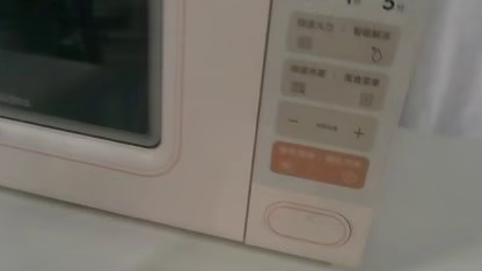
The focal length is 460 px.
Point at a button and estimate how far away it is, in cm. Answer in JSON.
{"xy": [307, 222], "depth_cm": 29.9}
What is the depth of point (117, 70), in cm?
28.8
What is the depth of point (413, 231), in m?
0.374
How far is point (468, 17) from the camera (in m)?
0.563
